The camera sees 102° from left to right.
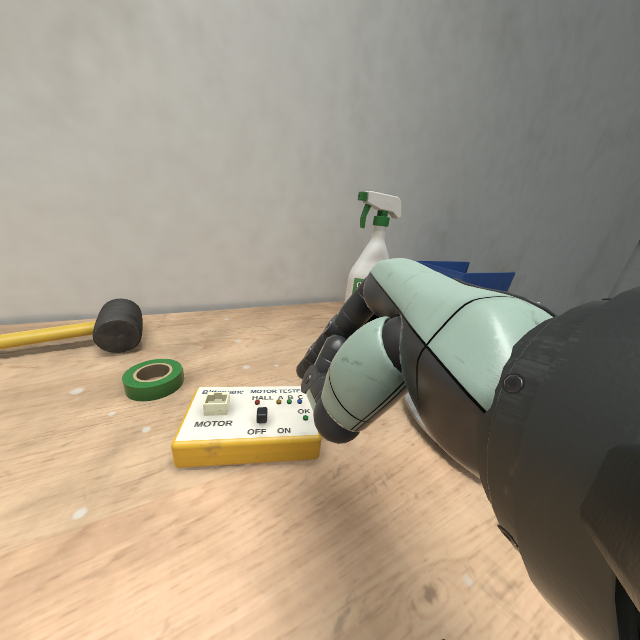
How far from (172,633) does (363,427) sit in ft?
0.540

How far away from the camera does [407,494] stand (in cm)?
22.4

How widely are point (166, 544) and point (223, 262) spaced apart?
18.90 inches

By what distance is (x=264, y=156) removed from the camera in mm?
513

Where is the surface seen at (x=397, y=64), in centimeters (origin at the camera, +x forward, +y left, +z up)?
(56.3, -17.0, 56.1)

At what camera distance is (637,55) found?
938mm

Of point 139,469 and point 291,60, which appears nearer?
point 139,469

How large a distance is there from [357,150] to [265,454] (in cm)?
64.4

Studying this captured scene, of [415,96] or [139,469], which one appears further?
[415,96]

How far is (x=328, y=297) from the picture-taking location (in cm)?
71.5

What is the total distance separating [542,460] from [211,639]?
205 millimetres

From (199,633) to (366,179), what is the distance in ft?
2.418

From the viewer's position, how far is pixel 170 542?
0.176 meters

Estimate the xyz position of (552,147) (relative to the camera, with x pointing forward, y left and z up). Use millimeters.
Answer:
(915, -829, 615)

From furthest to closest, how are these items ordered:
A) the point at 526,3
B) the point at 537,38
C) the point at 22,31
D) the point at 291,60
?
the point at 537,38
the point at 526,3
the point at 291,60
the point at 22,31

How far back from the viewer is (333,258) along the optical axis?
0.675 metres

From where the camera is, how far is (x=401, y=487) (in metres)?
0.230

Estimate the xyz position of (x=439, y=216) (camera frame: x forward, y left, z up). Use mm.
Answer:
(791, -368, 319)

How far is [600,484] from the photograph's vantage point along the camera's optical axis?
0.095 feet

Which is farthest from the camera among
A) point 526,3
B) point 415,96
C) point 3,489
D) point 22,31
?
point 526,3

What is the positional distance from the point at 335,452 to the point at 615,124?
5.571ft

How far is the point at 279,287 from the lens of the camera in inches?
25.02
